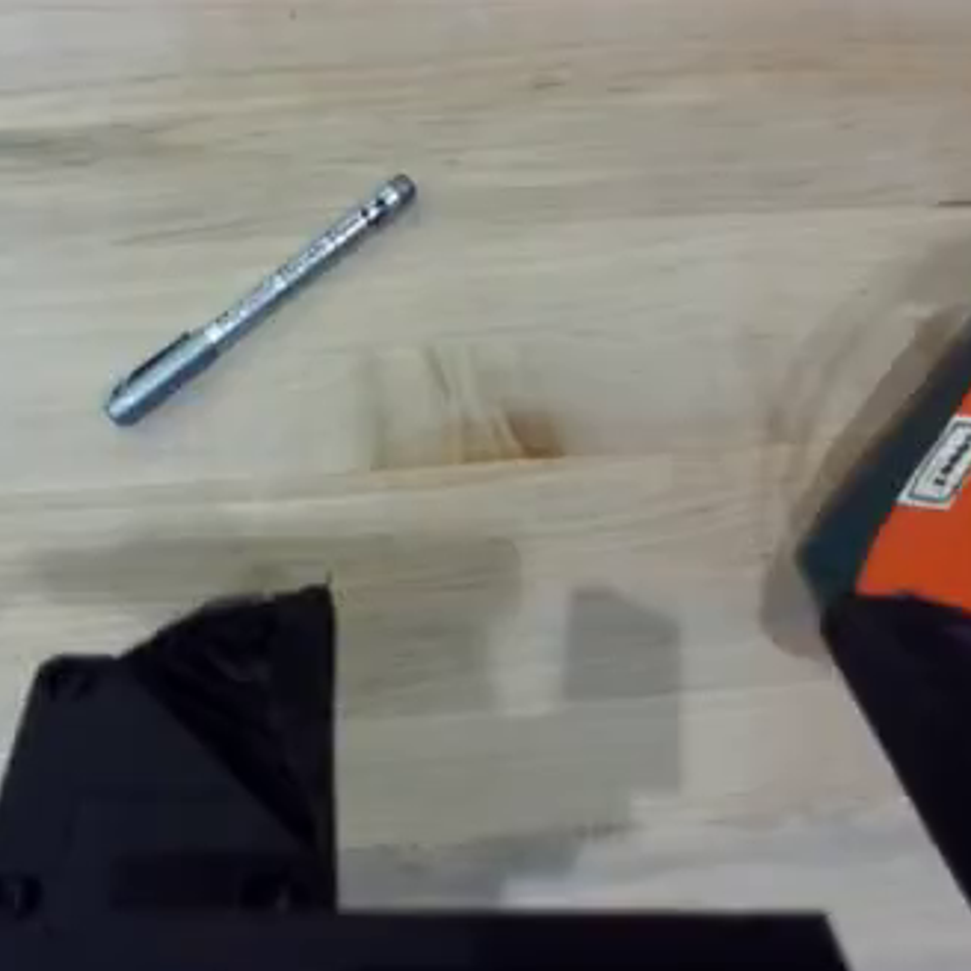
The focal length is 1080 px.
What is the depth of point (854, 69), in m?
0.430
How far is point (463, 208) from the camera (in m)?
0.413
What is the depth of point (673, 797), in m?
0.402
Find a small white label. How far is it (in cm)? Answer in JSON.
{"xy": [960, 448], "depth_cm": 36.9}
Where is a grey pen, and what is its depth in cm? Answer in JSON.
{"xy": [199, 347], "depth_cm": 39.4}
